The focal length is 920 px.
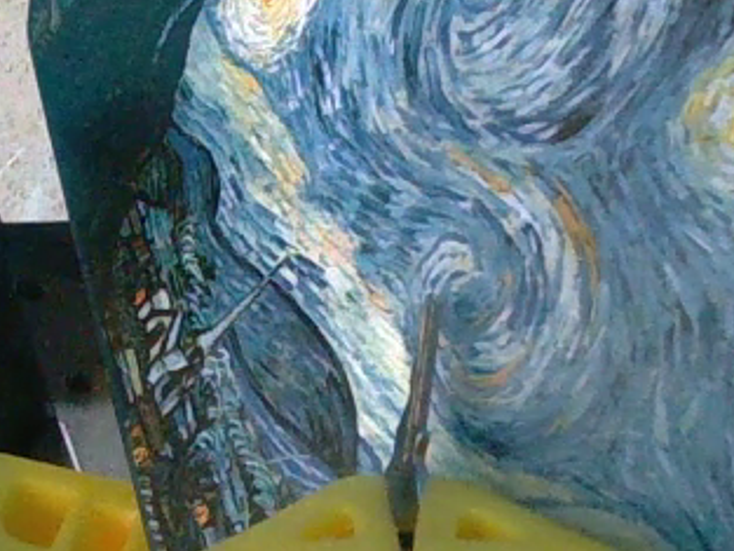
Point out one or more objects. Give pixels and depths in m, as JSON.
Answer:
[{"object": "key", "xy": [416, 392], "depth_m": 0.104}]

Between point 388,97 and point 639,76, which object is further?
point 388,97

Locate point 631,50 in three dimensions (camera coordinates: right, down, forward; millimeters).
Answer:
(26, -22, 86)

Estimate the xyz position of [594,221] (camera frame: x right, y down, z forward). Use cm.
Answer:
(2.2, -0.5, 8.9)

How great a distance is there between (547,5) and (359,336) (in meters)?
0.04

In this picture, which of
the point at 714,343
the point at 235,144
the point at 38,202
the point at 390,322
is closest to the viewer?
the point at 714,343

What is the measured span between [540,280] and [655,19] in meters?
0.03

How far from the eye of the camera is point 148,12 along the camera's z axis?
5.98 inches

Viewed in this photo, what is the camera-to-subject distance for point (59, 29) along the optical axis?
174mm

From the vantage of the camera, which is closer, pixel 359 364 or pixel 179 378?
pixel 359 364

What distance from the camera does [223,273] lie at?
131 millimetres

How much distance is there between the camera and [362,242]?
0.367ft

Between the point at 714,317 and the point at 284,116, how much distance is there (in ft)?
0.21

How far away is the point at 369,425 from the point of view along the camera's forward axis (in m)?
0.11

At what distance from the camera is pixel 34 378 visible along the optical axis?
20.2cm

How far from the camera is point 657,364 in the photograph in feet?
0.27

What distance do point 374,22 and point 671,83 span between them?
0.04 meters

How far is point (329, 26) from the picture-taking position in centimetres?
11.8
